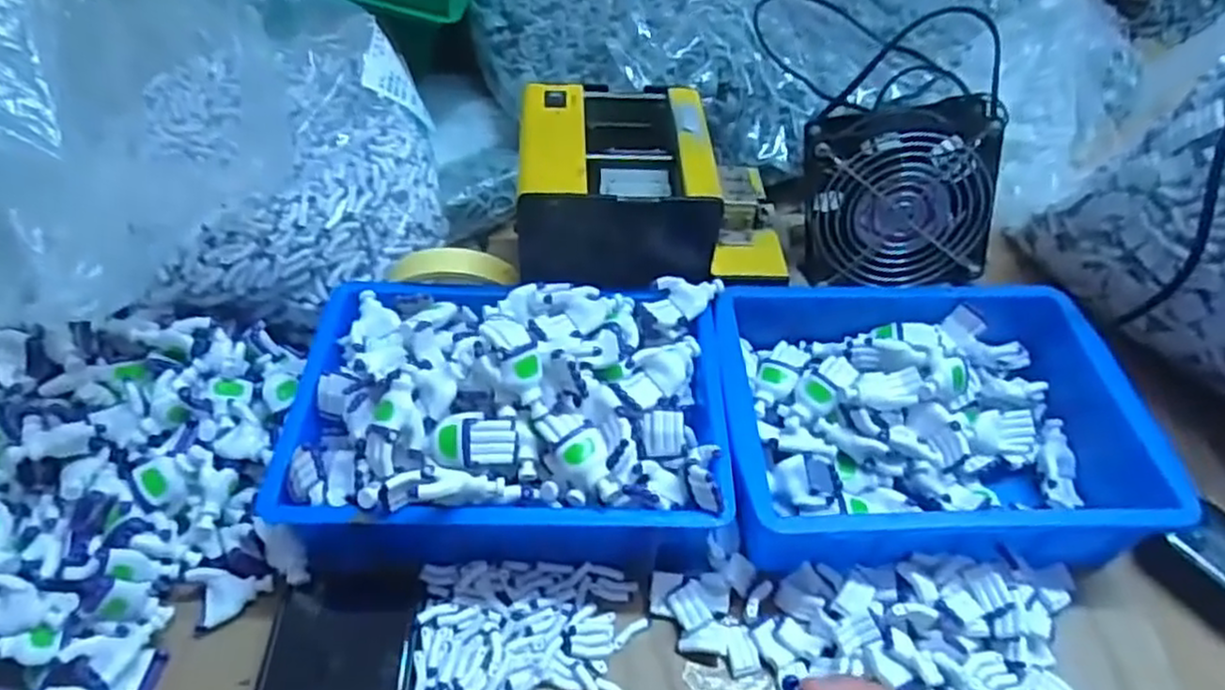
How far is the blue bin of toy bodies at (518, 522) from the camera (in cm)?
41.3
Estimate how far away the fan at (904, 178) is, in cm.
50.0
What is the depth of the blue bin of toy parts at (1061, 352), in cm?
45.4
